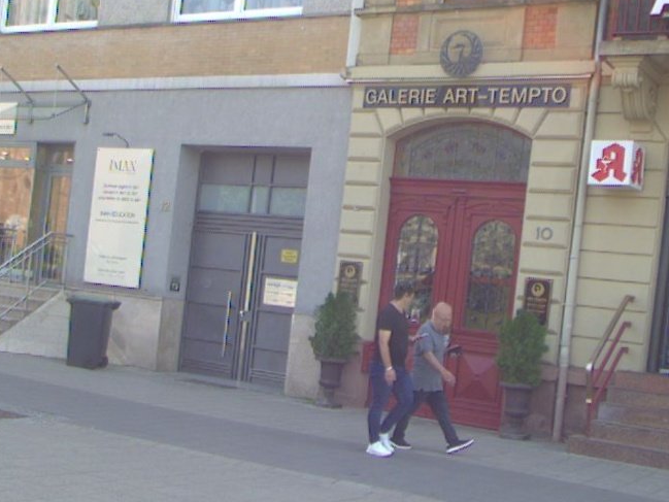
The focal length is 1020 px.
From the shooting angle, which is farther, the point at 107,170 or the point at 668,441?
the point at 107,170

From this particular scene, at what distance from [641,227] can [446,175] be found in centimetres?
286

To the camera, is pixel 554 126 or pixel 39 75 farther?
pixel 39 75

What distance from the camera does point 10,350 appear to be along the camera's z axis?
15990 millimetres

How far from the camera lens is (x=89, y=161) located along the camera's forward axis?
57.7ft

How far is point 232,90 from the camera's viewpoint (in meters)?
16.1

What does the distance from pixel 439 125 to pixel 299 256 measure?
3.04 metres

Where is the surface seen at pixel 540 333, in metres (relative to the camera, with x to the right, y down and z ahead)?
(2.53, 0.98, 12.48)

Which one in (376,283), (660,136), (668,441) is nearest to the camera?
(668,441)

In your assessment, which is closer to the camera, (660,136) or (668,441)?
(668,441)

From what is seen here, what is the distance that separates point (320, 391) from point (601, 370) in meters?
4.47

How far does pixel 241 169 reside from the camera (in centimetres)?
1654

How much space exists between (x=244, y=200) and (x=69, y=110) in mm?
3846

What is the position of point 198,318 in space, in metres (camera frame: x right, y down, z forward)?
(-2.24, 1.07, 16.66)

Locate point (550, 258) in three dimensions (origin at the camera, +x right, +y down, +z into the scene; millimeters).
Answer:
(2737, 98, 12911)

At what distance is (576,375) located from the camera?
1259 cm

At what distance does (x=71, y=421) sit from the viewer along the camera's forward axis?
10080 mm

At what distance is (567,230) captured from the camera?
12.8m

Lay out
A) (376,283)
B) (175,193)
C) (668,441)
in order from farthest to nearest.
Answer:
(175,193)
(376,283)
(668,441)

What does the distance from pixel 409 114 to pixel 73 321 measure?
19.1 feet

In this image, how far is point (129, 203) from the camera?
1689 cm

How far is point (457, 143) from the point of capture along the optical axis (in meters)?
14.1

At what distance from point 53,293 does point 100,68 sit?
3.78 m
